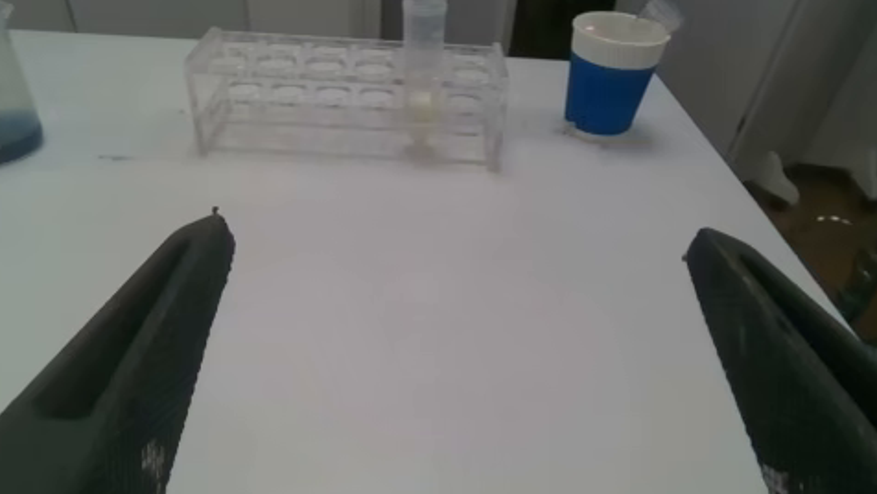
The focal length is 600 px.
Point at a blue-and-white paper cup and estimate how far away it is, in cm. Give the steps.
Pixel: (618, 43)
Edge pixels: (611, 133), (623, 14)
Apparent size = √((623 - 611)² + (133 - 14)²) = 120 px
Real size ≈ 10.0 cm
Depth = focal length × real size / apparent size = 600 × 10.0 / 120 = 50.0 cm
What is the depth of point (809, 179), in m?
1.83
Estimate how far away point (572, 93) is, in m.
0.51
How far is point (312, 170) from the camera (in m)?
0.46
